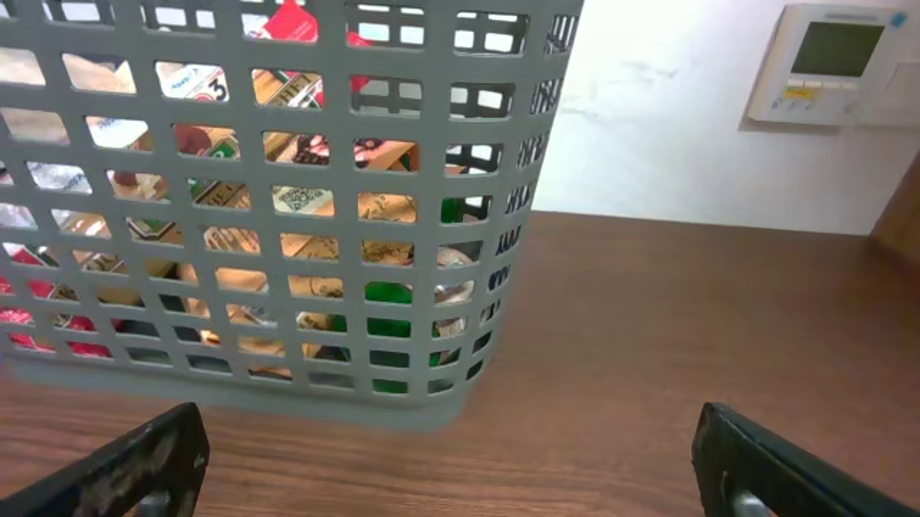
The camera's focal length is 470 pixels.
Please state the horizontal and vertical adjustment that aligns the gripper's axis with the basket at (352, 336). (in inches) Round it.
2 inches to the left, 3 inches down
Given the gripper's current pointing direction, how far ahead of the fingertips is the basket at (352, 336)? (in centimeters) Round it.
13 centimeters
